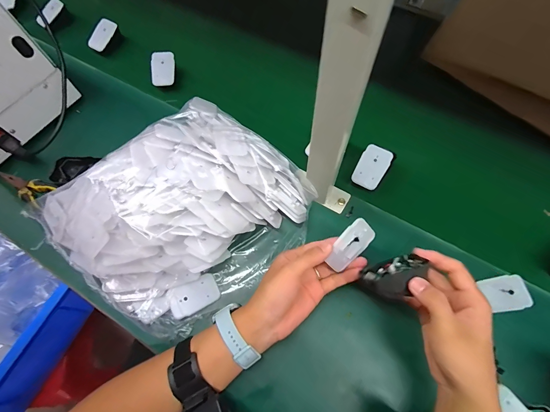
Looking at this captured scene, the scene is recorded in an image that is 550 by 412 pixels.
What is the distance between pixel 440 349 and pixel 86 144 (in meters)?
0.628

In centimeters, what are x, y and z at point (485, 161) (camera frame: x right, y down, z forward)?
(44.4, -9.3, 61.6)

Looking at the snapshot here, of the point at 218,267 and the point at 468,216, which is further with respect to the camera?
the point at 468,216

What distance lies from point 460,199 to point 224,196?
1.736 feet

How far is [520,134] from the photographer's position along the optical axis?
0.582 meters

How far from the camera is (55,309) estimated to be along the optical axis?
0.554 metres

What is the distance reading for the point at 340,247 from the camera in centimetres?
34.9

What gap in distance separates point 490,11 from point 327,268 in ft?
2.207

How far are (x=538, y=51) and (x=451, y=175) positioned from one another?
280mm

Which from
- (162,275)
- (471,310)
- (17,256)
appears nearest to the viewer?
(471,310)

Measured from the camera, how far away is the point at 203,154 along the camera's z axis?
39.5cm

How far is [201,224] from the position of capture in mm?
400

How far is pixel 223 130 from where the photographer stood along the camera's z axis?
1.381ft

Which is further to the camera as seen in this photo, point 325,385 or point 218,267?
point 218,267

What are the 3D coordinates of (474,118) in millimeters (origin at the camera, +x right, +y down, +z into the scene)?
(431, -190, 633)

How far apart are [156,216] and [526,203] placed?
64.9 centimetres

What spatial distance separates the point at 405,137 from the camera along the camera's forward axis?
717 millimetres

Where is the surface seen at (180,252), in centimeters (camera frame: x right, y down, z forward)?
(-13.0, 6.4, 40.0)

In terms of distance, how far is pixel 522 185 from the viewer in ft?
1.844

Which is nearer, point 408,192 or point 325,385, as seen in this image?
point 325,385

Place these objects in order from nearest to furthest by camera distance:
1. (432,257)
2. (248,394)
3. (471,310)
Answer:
(471,310) → (432,257) → (248,394)

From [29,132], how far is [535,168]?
3.039 ft

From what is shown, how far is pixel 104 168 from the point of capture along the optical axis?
39.5cm
